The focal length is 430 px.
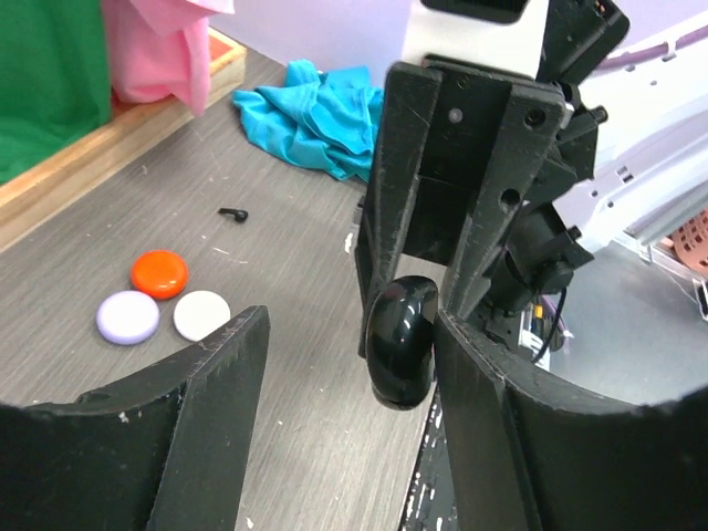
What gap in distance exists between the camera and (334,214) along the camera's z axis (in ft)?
1.789

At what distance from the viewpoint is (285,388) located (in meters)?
0.396

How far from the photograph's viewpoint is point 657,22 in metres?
0.539

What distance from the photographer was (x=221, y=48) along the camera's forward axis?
58.9 cm

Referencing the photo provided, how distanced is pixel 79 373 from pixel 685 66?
1.615 ft

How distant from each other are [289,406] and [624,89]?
0.356 metres

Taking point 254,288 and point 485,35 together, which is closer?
point 485,35

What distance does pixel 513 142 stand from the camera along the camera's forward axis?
17.2 cm

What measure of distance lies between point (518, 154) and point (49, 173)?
1.322 feet

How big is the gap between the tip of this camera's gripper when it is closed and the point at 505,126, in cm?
9.8

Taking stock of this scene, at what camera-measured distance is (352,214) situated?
0.556 meters

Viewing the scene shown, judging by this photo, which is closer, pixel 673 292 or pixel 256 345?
pixel 256 345

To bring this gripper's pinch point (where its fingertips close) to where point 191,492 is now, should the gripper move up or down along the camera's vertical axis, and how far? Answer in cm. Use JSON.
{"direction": "down", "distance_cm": 2.4}

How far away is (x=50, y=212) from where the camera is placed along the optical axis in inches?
16.19

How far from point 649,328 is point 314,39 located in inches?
26.49

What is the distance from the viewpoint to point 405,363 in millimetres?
143

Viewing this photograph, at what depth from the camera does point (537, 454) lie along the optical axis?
6.3cm

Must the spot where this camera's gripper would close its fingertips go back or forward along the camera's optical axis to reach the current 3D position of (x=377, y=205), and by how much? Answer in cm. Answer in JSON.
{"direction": "forward", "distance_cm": 3.4}

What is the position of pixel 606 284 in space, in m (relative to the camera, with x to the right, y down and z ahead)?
(0.379, 0.027, 0.645)

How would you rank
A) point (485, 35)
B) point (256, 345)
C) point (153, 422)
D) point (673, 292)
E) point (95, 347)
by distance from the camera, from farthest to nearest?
point (673, 292) → point (95, 347) → point (485, 35) → point (256, 345) → point (153, 422)

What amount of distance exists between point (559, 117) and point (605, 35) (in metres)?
0.108

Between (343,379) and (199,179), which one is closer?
(343,379)

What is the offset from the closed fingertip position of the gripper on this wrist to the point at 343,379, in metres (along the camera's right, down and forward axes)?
(-0.008, 0.092, 0.270)

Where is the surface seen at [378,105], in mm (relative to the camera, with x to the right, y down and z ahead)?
(34, -223, 598)

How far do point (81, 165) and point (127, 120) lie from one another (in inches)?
2.85

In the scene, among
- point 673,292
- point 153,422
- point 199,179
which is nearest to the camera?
point 153,422

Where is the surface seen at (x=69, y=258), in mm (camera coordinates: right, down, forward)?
(-264, -8, 398)
